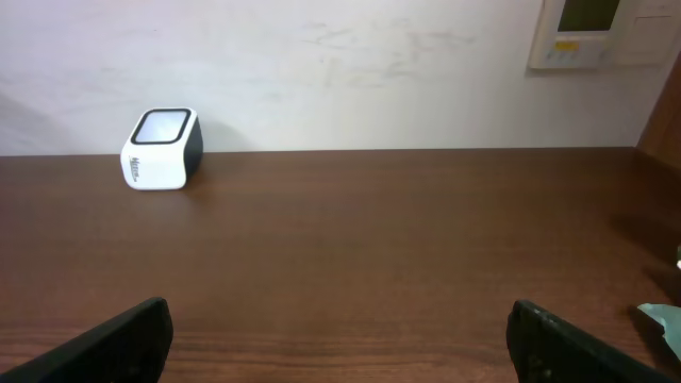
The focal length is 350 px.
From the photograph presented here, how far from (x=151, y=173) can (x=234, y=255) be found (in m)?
0.21

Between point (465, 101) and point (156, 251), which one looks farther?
point (465, 101)

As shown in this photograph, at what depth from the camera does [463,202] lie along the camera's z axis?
1.523 ft

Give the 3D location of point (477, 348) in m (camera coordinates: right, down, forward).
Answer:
(0.112, 0.126, 0.274)

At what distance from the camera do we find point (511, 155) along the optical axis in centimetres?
59.5

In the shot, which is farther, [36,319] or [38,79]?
[38,79]

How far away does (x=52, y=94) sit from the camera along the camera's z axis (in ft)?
1.88

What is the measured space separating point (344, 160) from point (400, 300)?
1.032 ft

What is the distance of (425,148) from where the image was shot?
2.067ft

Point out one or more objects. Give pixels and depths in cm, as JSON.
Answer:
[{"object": "pale green packet", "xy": [664, 315], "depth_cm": 27.9}, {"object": "scanner", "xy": [161, 149], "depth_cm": 48.3}]

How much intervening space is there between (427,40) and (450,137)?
17.4 cm

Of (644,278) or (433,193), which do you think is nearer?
(644,278)

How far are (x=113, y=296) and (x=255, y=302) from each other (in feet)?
0.46

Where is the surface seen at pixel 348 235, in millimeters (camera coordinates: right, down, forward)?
(13, 53, 405)

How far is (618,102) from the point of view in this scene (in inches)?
23.41

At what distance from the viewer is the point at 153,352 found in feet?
0.28

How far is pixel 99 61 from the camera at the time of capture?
54.9 cm

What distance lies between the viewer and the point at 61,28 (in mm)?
525
